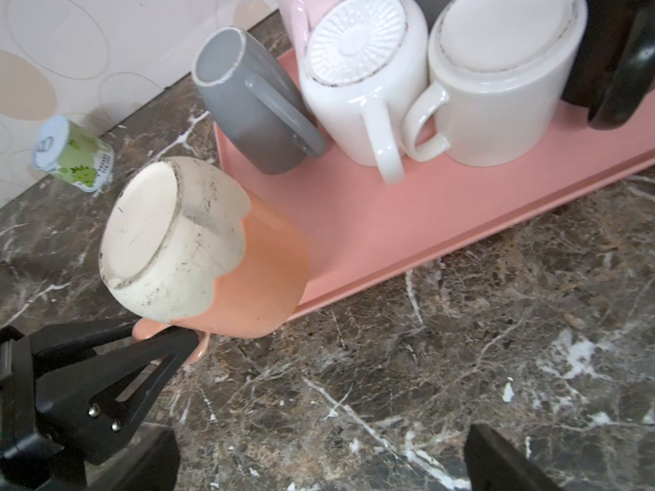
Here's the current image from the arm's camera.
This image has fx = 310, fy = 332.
how far between the handle seen at column 309, row 137 and the pink tray seen at column 377, row 228
[A] 9 cm
[B] 30 cm
[C] 17 cm

A

the speckled cream-and-orange ceramic mug seen at column 203, row 258, width
[A] 8 cm
[B] 17 cm

A

How wide is the grey mug seen at column 249, row 93 where the fingers would close on it?
[A] 4 cm
[B] 12 cm
[C] 7 cm
[D] 3 cm

C

What's farther from the viewpoint: the handle seen at column 309, row 137 or the speckled cream-and-orange ceramic mug seen at column 203, row 258?
[A] the speckled cream-and-orange ceramic mug
[B] the handle

B

